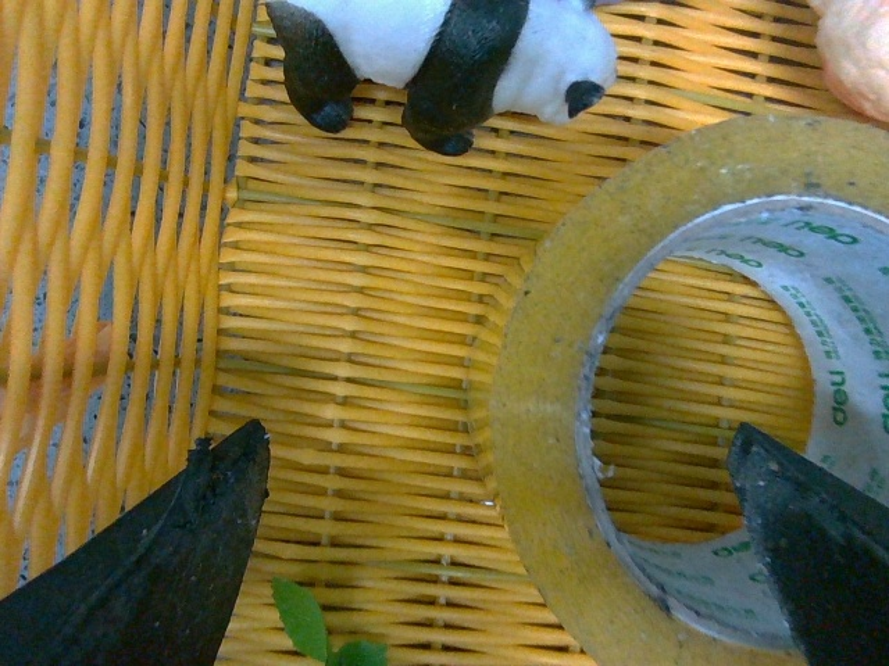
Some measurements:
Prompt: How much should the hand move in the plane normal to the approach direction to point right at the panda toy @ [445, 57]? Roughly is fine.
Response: 1cm left, 6cm up

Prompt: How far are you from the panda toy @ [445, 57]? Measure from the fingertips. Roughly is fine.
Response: 7cm

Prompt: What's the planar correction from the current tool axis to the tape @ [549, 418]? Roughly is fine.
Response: 1cm right, 1cm up

